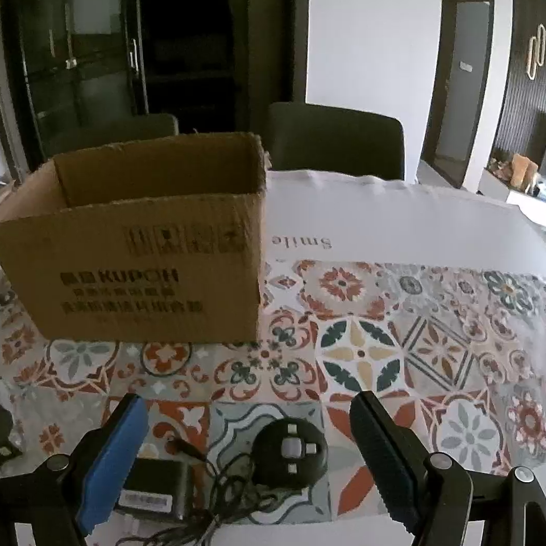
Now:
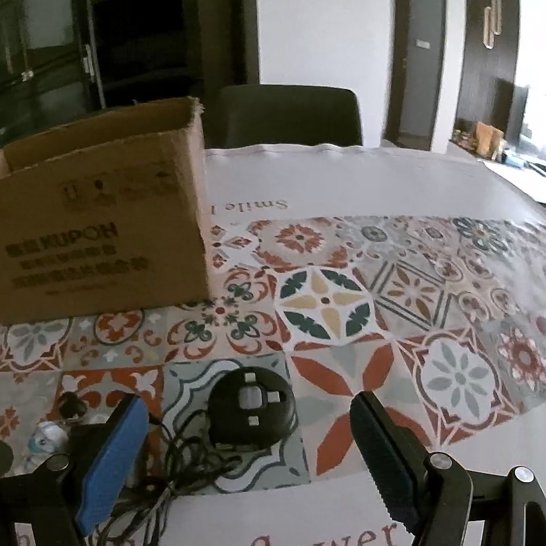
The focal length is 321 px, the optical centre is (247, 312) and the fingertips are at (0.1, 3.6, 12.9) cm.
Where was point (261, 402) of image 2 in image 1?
[300, 452]
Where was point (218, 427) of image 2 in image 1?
[261, 471]
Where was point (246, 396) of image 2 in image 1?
[288, 446]
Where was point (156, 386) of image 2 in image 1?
[203, 422]
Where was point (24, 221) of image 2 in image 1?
[82, 254]
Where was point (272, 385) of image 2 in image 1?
[310, 437]
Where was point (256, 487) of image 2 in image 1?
[285, 521]
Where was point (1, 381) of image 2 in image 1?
[43, 396]
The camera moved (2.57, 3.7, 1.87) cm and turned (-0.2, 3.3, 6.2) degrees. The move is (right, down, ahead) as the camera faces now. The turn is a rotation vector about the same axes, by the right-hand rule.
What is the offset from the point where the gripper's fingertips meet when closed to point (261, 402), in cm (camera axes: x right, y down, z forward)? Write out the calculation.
Match in image 1: (300, 452)
Lens distortion: too large to triangulate
Estimated depth ≈ 18.1 cm
Right of the camera = (x - centre x) * depth / focal length = (261 - 247) * 18.1 / 321 = 0.8 cm
Down from the camera = (y - centre y) * depth / focal length = (402 - 312) * 18.1 / 321 = 5.1 cm
Offset = (right, down, depth) - fingertips = (0.8, 5.1, 18.1) - (0.1, 3.6, 12.9) = (0.7, 1.5, 5.2) cm
If I closed now, would that point be between the fingertips? no
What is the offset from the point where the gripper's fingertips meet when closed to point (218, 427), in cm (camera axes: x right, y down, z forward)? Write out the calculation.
Match in image 1: (261, 471)
Lens distortion: too large to triangulate
Estimated depth ≈ 17.5 cm
Right of the camera ≈ -1.7 cm
Down from the camera ≈ 6.6 cm
Offset = (right, down, depth) - fingertips = (-1.7, 6.6, 17.5) - (0.1, 3.6, 12.9) = (-1.8, 3.0, 4.6) cm
If I closed now, would that point be between the fingertips? no
